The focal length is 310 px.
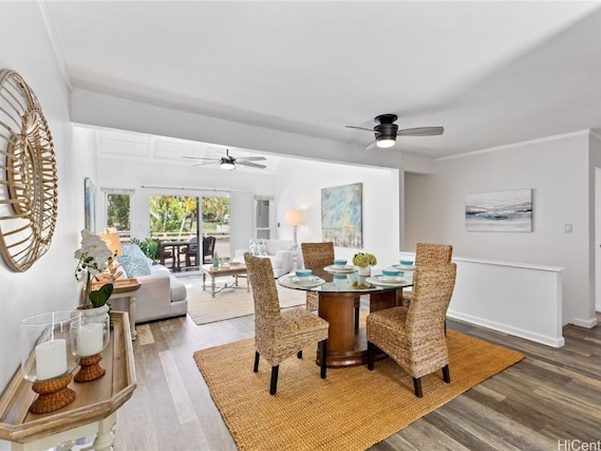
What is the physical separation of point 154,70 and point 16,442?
2268mm

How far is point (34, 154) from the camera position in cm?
134

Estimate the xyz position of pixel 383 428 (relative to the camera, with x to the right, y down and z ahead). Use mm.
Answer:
(541, 1311, 2005)

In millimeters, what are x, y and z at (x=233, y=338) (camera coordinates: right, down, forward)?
(-751, 1281, 3546)

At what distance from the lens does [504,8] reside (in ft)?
5.19

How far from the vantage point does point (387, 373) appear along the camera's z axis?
2.70m

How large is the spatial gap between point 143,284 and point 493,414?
384 centimetres

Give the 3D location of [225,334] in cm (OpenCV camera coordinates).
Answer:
(-88, 128, 367)

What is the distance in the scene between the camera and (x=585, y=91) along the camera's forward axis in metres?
2.61

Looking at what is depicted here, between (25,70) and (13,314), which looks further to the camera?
(25,70)

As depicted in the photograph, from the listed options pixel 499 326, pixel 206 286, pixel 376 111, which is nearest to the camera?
pixel 376 111

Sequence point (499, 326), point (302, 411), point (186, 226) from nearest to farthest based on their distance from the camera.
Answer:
point (302, 411) → point (499, 326) → point (186, 226)

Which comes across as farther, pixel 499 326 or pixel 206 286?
pixel 206 286

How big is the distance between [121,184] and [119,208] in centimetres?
51

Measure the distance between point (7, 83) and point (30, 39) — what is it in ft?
1.79

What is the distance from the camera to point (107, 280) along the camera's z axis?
3436 millimetres

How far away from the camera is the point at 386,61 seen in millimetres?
2142

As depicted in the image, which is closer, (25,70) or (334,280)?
(25,70)

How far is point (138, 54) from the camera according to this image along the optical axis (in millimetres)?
2090

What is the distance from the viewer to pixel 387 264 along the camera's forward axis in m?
5.31

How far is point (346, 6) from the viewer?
158cm

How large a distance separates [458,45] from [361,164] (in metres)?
2.68

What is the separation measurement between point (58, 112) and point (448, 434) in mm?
3288
